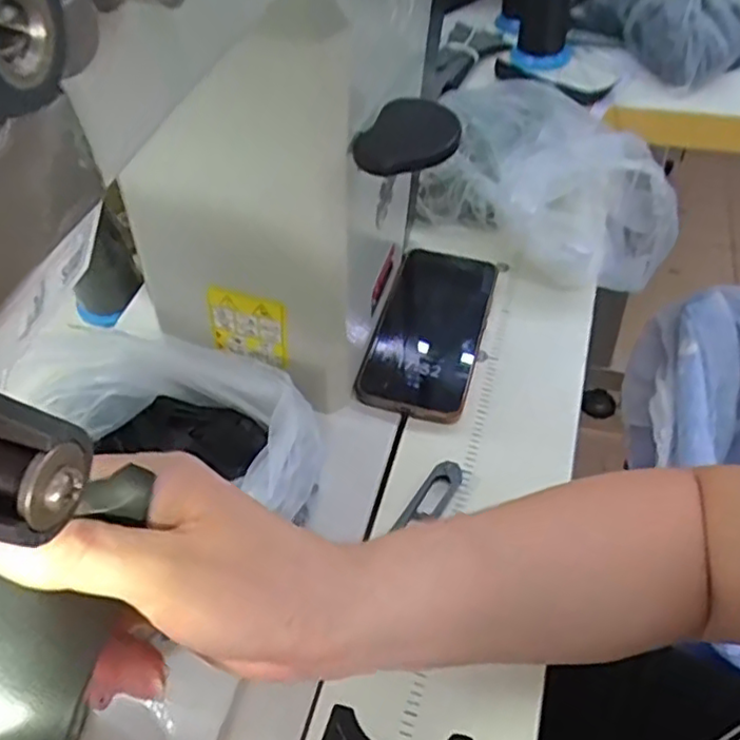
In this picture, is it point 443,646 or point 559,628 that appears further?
point 559,628

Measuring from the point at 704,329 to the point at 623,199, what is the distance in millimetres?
238

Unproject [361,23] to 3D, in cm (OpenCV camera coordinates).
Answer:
(-0.4, -16.2, 32.4)

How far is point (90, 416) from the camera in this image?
1.343ft

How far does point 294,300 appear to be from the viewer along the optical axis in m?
0.402

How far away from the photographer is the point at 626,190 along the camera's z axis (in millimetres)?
553

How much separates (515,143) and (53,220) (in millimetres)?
524

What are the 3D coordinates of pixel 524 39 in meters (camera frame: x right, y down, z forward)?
(0.155, -0.332, 0.694)

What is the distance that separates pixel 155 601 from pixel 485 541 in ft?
0.442

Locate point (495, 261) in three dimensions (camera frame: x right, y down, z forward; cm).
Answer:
(10.4, -8.9, 57.0)

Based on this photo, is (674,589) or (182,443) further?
(182,443)

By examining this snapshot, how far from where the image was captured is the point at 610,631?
0.313 metres

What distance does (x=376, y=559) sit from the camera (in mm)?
249

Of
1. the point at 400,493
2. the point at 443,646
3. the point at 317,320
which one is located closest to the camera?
the point at 443,646

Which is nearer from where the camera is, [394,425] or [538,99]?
[394,425]

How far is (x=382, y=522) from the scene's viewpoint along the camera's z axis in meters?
0.453

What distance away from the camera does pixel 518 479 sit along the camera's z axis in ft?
1.411

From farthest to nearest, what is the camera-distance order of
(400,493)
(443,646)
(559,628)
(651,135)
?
(651,135), (400,493), (559,628), (443,646)

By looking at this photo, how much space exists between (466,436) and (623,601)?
175 mm

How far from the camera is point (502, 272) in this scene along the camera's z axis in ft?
1.870

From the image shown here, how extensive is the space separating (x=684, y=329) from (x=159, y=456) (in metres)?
0.655

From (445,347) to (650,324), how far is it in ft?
0.988

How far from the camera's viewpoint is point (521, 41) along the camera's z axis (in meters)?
0.690
